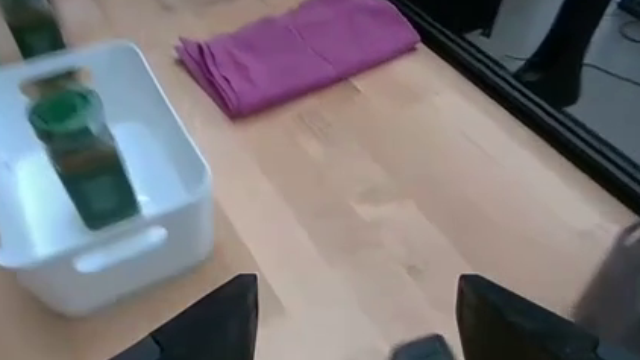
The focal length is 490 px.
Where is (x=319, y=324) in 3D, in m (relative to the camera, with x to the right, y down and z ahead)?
(-0.001, 0.101, 0.338)

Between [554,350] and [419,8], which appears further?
[419,8]

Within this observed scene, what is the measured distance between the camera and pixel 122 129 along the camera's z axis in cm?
45.4

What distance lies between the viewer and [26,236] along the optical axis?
1.189 feet

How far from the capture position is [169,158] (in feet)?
1.41

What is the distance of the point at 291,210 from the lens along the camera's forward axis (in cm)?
40.5

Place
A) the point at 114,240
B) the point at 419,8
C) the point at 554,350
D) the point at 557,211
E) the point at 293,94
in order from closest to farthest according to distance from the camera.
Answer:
the point at 554,350
the point at 114,240
the point at 557,211
the point at 293,94
the point at 419,8

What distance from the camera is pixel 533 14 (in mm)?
2326

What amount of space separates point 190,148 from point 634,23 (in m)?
2.60

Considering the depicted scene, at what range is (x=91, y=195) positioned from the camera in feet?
1.11

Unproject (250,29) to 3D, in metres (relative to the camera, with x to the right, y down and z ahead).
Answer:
(-0.077, -0.167, 0.558)

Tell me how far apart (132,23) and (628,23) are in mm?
2447

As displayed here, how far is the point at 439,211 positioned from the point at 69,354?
0.30 m

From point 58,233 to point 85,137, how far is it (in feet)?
0.38

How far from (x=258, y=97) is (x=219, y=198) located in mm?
116

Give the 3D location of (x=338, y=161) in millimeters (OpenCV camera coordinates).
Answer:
(17, -16, 445)

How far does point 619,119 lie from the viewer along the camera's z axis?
1850 mm

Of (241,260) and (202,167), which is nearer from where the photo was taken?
(202,167)

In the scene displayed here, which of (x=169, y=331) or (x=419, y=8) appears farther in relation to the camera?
(x=419, y=8)

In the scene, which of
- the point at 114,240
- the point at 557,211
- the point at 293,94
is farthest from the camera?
the point at 293,94

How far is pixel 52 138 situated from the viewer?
0.30 meters

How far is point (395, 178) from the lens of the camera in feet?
1.42

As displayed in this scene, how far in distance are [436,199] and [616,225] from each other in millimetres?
150
